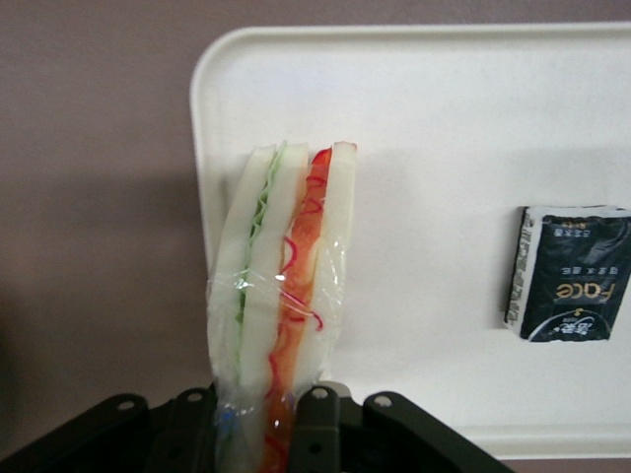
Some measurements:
Taking depth into account, point x=86, y=134 and point x=345, y=26 are 151 millimetres apart.
Point x=527, y=140 and point x=315, y=228 differ in depth, and the closer of them is point x=315, y=228.
Comparing how far point x=345, y=26 and point x=431, y=378 are from the camera, the farther is point x=431, y=378.
The distance between the lens and point x=606, y=230 is 202 millimetres.
